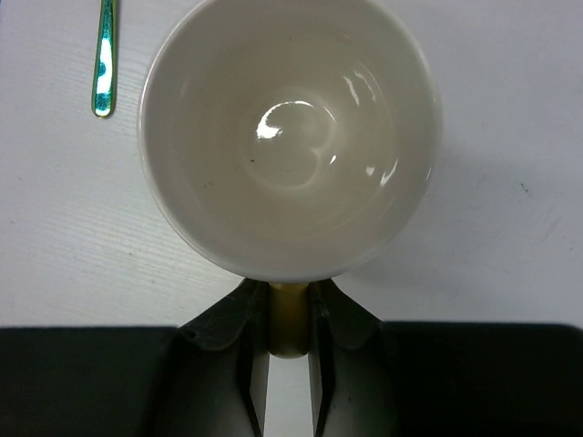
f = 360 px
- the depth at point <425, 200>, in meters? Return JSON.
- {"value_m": 0.200}
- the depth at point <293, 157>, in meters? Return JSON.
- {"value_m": 0.122}
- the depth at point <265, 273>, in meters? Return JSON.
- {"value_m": 0.100}
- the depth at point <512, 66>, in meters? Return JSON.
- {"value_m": 0.187}
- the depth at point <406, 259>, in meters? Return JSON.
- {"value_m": 0.206}
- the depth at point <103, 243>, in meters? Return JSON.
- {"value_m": 0.202}
